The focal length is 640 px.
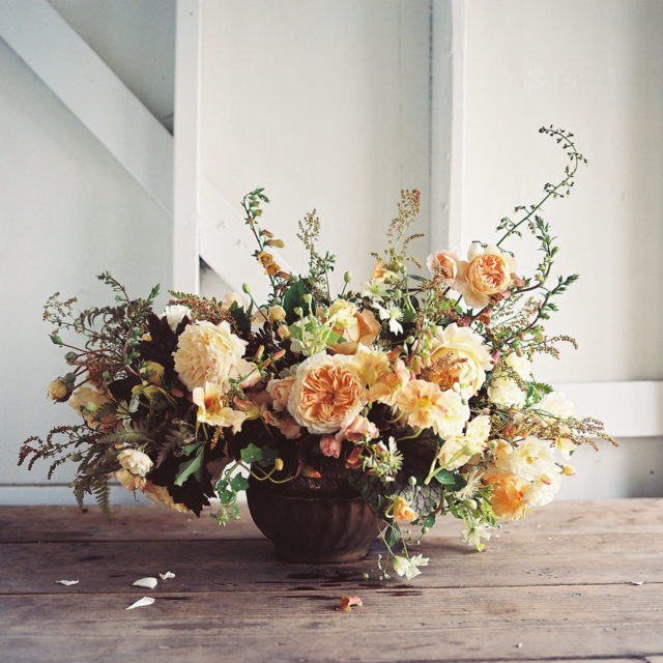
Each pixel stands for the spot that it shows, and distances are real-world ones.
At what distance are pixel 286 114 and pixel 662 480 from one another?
1.31m

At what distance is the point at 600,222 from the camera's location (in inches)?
63.2

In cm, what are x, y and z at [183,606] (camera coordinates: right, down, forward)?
(-19, 36, 84)

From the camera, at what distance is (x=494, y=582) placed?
93cm

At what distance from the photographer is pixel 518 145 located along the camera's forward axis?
1571 mm

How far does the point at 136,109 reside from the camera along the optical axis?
56.9 inches

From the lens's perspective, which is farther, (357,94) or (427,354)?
(357,94)

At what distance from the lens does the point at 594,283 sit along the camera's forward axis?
5.28 ft

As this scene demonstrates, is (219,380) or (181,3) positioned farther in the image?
(181,3)

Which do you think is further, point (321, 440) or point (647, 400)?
point (647, 400)

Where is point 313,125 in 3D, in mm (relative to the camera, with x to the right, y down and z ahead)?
(-43, -493, 1526)

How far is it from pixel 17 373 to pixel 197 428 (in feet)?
2.88

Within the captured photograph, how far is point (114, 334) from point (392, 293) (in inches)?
16.2

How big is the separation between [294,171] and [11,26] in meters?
0.70

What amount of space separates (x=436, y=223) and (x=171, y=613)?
1.03m

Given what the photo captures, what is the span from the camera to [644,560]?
1.03 metres

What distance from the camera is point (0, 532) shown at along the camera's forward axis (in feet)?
3.78

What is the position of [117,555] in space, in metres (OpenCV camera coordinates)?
(-0.35, 0.37, 1.04)

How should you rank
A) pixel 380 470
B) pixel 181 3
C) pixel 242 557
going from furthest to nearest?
pixel 181 3, pixel 242 557, pixel 380 470

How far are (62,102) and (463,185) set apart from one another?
94cm

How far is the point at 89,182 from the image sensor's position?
149 centimetres

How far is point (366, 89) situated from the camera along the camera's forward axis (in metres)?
1.54

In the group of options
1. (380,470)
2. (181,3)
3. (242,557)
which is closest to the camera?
(380,470)
